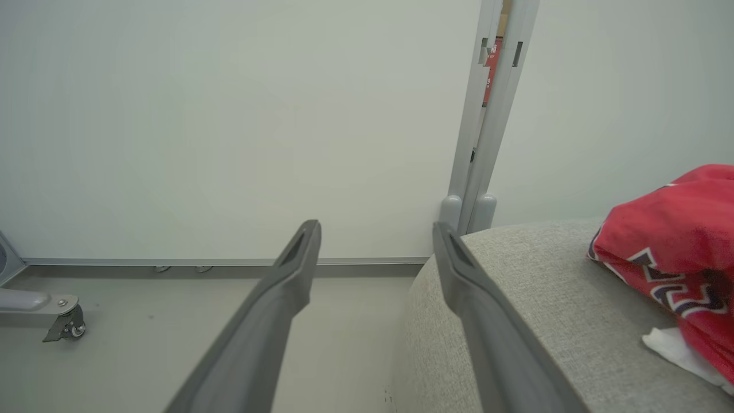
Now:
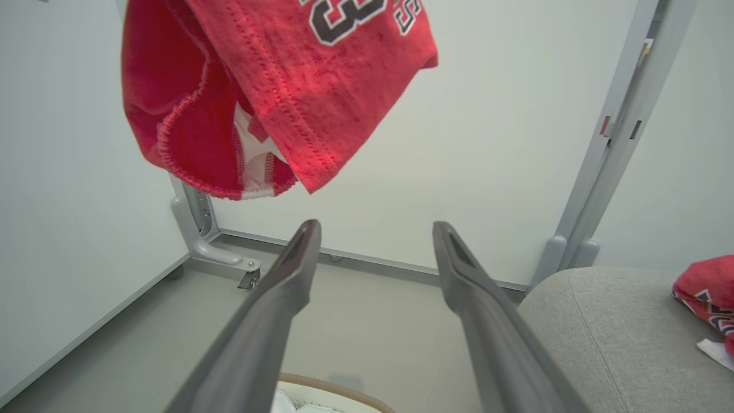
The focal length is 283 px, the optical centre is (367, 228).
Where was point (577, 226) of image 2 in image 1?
[469, 181]
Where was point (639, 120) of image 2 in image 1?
[519, 41]
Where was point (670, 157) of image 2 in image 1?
[555, 86]
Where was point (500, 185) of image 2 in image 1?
[377, 143]
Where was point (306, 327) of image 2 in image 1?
[154, 374]
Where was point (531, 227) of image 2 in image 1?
[422, 190]
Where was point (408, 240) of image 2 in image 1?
[285, 229]
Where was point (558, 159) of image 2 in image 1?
[436, 102]
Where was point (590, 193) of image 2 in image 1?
[478, 139]
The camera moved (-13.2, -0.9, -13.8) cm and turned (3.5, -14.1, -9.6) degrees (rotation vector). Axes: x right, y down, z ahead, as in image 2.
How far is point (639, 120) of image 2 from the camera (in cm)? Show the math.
Same point in image 1: (519, 41)
Lens distortion: too large to triangulate
Depth ≈ 50.7 cm
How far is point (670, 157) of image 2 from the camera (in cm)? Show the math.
Same point in image 1: (555, 86)
Lens distortion: too large to triangulate
Depth ≈ 51.5 cm
